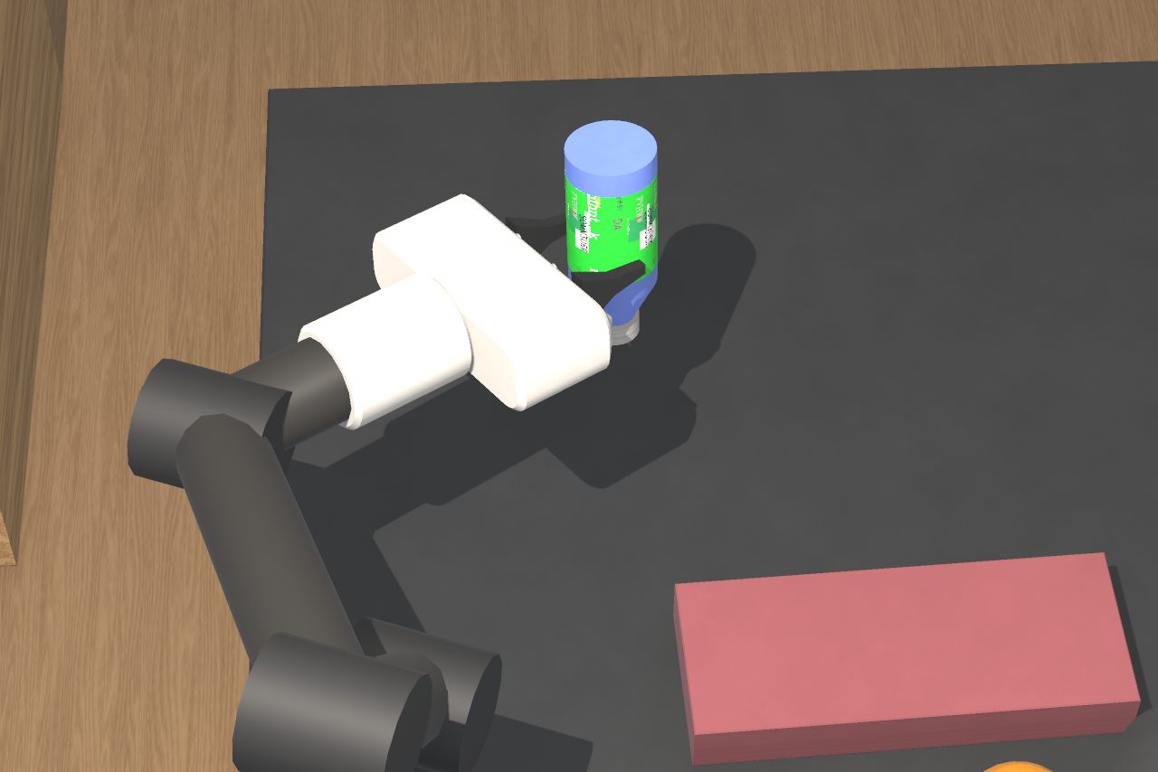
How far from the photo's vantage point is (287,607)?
4.197 ft

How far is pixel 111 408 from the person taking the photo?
2.660m

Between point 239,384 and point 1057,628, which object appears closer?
point 239,384

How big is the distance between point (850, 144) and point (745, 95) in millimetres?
83

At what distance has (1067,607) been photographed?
5.259 feet

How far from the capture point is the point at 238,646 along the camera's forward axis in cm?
249.6

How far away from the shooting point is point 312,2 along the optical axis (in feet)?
9.828

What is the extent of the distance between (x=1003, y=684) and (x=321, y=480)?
0.435 meters

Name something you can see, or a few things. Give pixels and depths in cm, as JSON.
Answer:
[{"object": "box", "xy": [902, 658], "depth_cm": 158.2}]

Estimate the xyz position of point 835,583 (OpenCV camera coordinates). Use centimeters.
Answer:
(14.9, 11.5, 161.3)

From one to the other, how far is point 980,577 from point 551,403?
297 mm

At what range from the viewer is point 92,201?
9.255 ft

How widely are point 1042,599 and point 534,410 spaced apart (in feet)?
1.120

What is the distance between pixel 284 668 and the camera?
4.009 ft

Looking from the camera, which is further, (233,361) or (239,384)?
(233,361)

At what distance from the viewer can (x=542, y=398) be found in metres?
1.500

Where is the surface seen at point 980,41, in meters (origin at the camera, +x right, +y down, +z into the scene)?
(0.429, -0.369, 2.961)

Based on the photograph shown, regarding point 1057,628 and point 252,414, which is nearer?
point 252,414
